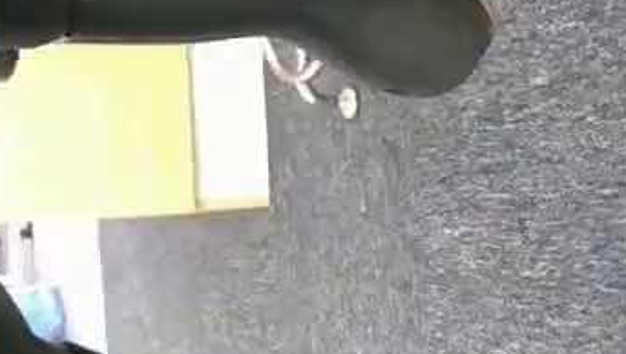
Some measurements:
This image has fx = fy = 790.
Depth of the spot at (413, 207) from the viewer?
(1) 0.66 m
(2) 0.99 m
2

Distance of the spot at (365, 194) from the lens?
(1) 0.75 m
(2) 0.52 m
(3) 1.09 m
3

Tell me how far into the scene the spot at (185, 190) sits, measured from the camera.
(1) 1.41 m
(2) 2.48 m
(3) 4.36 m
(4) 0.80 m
1

